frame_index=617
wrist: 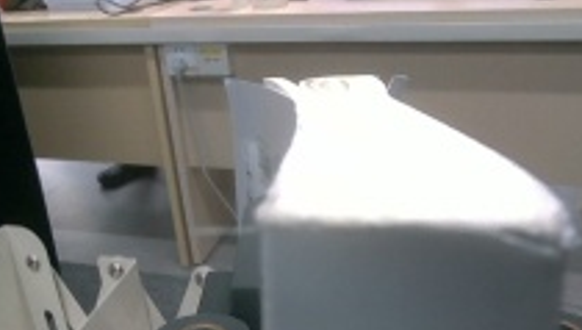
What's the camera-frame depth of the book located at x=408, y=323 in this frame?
6 cm.

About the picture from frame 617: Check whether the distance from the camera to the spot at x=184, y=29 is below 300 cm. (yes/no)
Yes.

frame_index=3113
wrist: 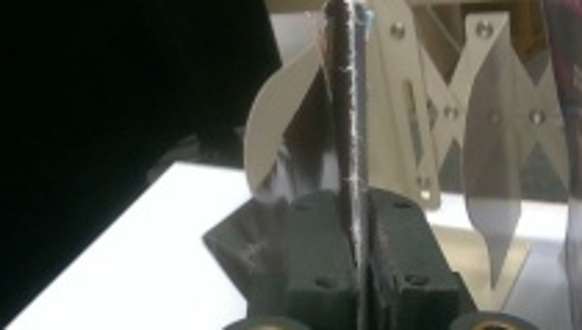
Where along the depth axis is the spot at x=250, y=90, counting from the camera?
162 cm.

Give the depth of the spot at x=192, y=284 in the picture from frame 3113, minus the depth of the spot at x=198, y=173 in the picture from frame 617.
-127 cm.

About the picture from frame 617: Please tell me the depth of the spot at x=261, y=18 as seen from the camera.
146 cm.

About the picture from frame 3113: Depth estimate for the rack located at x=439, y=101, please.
37 cm.

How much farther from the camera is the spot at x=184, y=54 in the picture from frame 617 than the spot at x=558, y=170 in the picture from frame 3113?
118 cm.

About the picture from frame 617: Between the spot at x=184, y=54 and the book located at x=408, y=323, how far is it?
154 cm.

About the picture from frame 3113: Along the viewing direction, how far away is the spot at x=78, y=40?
141 cm.

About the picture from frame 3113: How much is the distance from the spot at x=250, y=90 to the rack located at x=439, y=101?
127 cm.

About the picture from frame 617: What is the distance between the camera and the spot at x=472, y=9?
136 cm.

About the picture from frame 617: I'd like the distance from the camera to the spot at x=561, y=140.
140 cm.

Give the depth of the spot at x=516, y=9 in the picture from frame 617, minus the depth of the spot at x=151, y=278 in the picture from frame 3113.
85 cm.

